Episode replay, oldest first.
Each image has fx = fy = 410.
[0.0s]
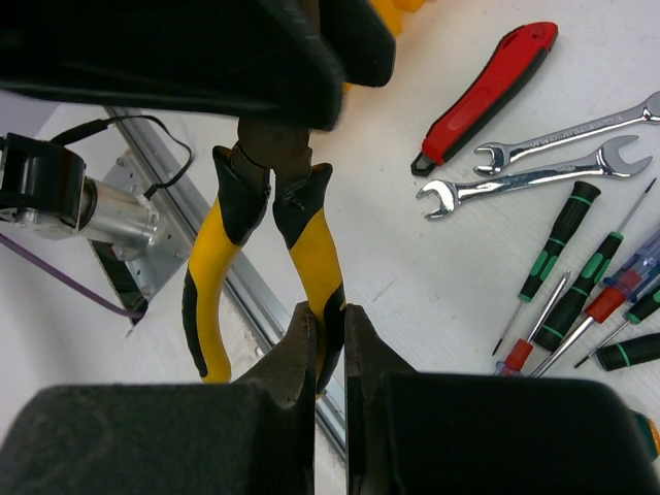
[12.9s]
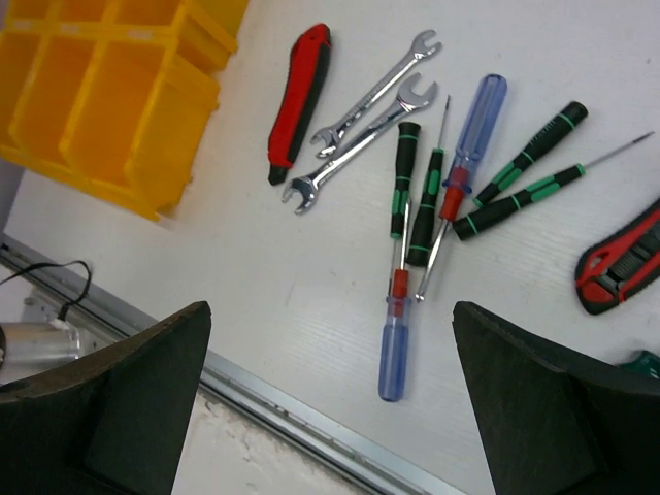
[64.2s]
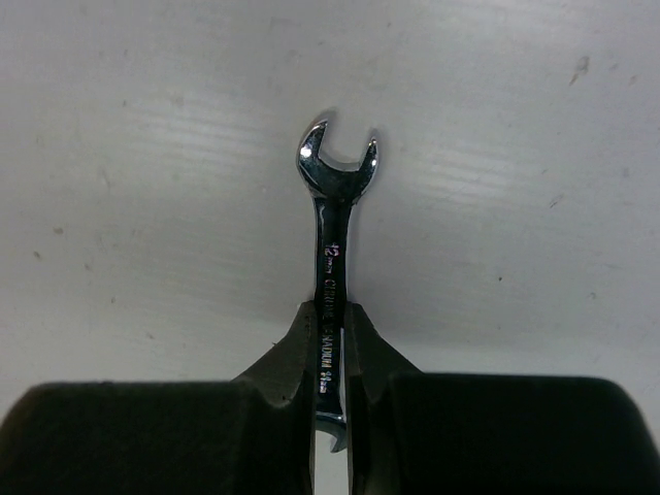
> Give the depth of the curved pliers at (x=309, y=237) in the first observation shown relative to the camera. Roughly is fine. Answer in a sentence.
The depth at the curved pliers at (x=309, y=237) in the first observation shown is 12cm.
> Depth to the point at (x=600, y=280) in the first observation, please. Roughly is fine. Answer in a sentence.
The point at (x=600, y=280) in the first observation is at a depth of 29cm.
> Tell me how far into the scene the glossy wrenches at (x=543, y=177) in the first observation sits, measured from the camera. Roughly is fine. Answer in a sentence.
From where the picture was taken, the glossy wrenches at (x=543, y=177) in the first observation is about 32cm away.
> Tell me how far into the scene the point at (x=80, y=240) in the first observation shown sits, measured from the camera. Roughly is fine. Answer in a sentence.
From where the picture was taken, the point at (x=80, y=240) in the first observation shown is about 55cm away.
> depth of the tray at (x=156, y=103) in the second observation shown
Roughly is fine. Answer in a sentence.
The camera sees the tray at (x=156, y=103) in the second observation shown at a depth of 39cm.
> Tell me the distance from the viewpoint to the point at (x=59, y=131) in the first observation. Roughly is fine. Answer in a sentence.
The point at (x=59, y=131) in the first observation has a depth from the camera of 61cm.
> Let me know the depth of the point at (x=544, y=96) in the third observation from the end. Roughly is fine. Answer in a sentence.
From where the picture was taken, the point at (x=544, y=96) in the third observation from the end is about 33cm away.
